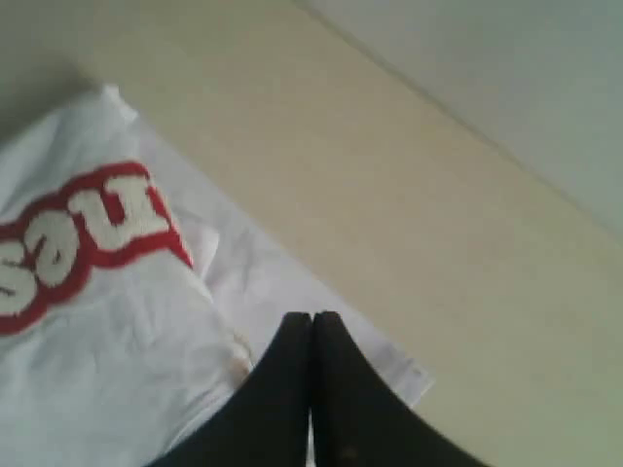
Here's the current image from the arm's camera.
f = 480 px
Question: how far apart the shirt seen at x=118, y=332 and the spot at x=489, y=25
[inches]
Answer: About 12.1 inches

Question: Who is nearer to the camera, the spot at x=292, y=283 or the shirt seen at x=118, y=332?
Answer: The shirt seen at x=118, y=332

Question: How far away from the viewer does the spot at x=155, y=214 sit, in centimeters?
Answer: About 32.1 centimeters

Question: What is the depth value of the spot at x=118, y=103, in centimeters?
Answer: About 36.5 centimeters

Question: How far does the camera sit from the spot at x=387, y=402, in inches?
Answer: About 3.1 inches

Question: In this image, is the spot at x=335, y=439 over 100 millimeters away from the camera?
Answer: No

